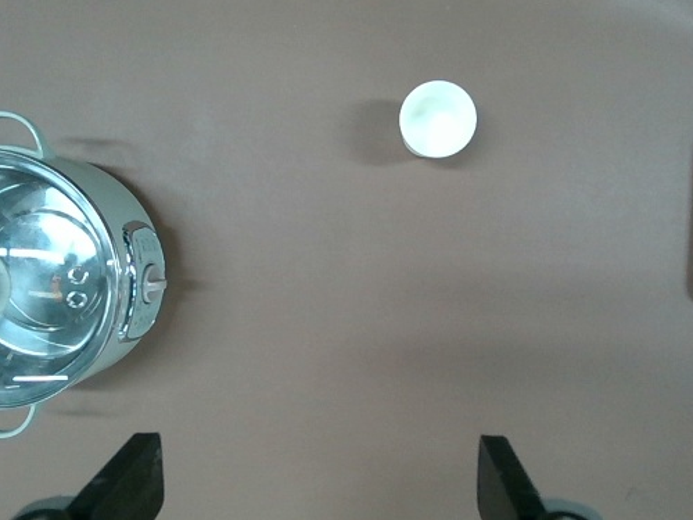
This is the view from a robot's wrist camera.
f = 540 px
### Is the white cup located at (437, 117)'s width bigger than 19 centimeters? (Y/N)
N.

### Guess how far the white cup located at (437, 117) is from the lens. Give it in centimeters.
56.0

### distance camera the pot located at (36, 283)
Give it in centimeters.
56.0

